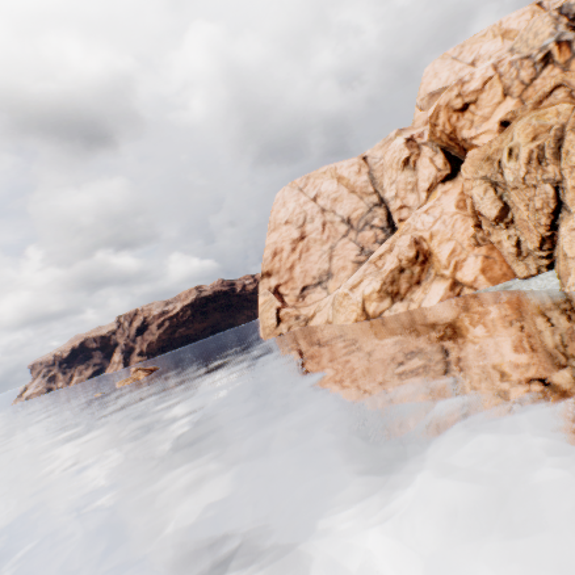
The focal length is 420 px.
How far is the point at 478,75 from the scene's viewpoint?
173 feet

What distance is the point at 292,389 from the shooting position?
109 feet

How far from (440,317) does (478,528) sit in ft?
95.0

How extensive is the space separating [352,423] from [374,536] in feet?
30.1

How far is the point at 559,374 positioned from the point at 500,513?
9413 mm

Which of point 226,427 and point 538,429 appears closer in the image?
point 538,429

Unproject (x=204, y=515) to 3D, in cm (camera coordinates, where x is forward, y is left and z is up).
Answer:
(1868, 344, -931)

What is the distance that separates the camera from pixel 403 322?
4322 centimetres

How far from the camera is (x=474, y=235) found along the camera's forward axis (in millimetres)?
48096

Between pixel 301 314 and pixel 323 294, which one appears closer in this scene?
pixel 301 314

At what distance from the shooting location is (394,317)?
47945 mm

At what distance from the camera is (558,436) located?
14.7 metres

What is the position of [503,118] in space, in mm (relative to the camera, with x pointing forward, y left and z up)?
(45870, -24719, 19383)

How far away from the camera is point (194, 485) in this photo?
72.9ft

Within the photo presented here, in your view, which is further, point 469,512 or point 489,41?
point 489,41

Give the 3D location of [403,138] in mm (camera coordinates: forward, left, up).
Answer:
(63946, -18442, 23737)

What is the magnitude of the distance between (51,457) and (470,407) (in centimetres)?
3833

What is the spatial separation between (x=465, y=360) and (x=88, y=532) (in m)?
21.6

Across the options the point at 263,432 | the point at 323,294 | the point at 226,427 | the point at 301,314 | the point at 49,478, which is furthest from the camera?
the point at 323,294

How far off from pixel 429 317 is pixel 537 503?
29.9m

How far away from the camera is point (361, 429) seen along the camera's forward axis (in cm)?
2119

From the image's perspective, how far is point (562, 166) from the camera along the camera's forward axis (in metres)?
32.9

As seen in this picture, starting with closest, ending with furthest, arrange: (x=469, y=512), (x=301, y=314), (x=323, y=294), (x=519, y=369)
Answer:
(x=469, y=512) < (x=519, y=369) < (x=301, y=314) < (x=323, y=294)
